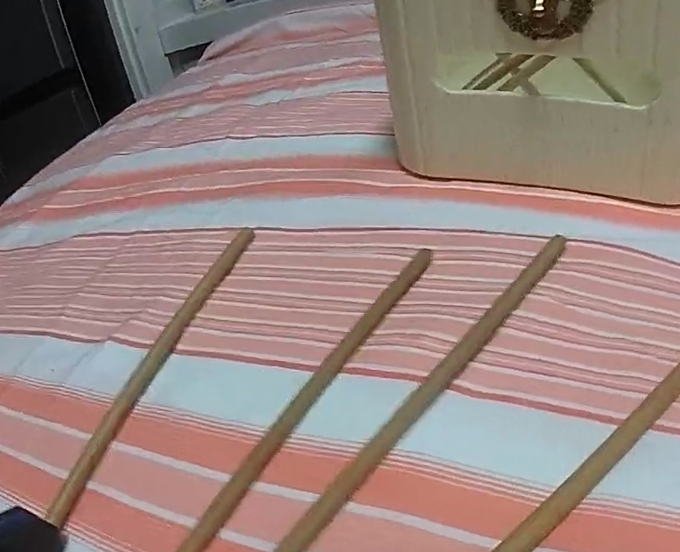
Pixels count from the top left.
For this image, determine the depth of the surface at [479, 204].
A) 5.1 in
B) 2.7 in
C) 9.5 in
C
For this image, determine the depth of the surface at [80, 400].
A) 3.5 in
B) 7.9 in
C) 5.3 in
B
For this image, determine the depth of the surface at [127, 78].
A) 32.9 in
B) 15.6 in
A
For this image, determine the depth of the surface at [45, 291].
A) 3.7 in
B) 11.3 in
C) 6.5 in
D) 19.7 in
B
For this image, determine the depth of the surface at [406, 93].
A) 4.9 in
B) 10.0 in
B
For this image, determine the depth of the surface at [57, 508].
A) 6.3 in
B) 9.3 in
A
